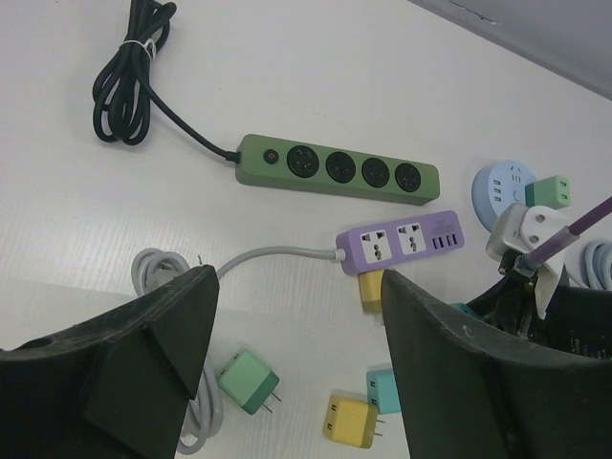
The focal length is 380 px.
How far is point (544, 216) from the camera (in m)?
0.27
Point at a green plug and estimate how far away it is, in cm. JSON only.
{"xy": [549, 191], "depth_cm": 48.8}
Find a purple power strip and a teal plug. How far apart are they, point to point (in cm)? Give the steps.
Purple power strip: at (379, 246), depth ≈ 41.3 cm
Teal plug: at (383, 396), depth ≈ 38.4 cm
Offset across the image ≈ 15.4 cm
Depth offset = 41.3 − 38.4 = 2.9 cm
Distance = √(offset across the image² + depth offset²) = √(15.4² + 2.9²) = 15.7 cm
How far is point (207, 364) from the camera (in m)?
0.33
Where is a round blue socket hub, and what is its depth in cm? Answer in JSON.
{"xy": [498, 186], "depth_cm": 50.4}
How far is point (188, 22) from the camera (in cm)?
41.9
